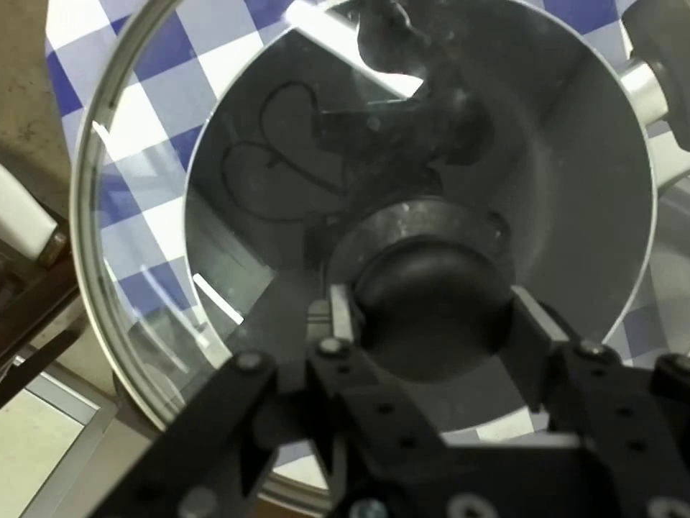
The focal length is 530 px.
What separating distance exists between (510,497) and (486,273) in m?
0.076

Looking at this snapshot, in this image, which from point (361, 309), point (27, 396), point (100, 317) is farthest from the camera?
point (27, 396)

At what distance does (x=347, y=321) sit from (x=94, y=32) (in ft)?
1.023

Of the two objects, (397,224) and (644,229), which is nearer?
(397,224)

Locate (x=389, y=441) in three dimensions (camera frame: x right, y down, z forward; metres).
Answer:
(0.007, 0.031, 0.089)

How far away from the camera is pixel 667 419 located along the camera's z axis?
11.7 centimetres

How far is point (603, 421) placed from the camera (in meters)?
0.096

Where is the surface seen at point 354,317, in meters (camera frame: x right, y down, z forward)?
(0.003, 0.016, 0.147)

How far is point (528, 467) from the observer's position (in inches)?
3.64

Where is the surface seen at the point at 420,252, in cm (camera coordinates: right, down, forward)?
(2.1, -0.2, 15.0)

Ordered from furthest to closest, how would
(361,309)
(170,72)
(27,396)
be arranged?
1. (27,396)
2. (170,72)
3. (361,309)

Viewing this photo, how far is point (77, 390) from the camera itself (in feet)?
4.140

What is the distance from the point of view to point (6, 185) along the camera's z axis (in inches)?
27.82

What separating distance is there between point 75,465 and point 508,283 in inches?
43.91

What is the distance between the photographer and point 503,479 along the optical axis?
0.290 ft

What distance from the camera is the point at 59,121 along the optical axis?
106.7 cm

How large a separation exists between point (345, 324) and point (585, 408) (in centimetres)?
6.1

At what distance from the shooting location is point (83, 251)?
19.4 cm

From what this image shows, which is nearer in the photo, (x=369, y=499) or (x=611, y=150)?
(x=369, y=499)

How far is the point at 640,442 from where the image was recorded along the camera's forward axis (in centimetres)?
9.0

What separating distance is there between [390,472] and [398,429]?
0.033 feet

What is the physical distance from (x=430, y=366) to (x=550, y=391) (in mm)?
34

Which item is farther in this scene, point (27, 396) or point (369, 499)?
point (27, 396)
